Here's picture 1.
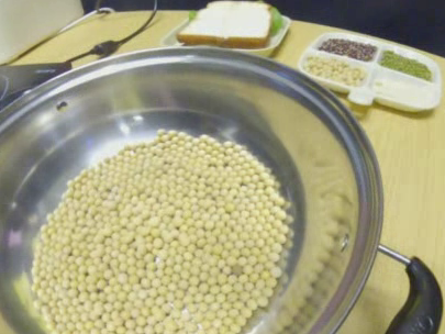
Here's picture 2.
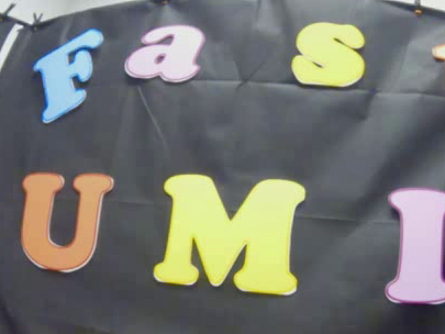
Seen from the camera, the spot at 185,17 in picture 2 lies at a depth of 108 centimeters.
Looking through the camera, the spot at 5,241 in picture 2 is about 92 centimeters away.
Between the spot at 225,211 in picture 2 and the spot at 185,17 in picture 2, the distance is 74 centimeters.
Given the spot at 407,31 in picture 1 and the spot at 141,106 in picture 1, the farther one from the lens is the spot at 407,31 in picture 1.
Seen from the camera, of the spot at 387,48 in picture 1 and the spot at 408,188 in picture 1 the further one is the spot at 387,48 in picture 1.
